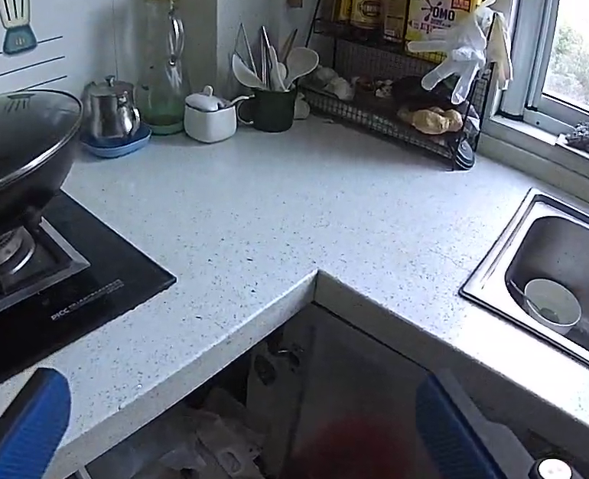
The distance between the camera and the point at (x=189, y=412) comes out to 80.7 cm.
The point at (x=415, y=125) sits 82.3 cm from the camera.
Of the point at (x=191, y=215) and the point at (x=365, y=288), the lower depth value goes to the point at (x=365, y=288).
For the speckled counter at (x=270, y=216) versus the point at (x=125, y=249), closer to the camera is the point at (x=125, y=249).
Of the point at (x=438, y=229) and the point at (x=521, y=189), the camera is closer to the point at (x=438, y=229).
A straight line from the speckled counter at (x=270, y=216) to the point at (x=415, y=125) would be 35.8 cm long.
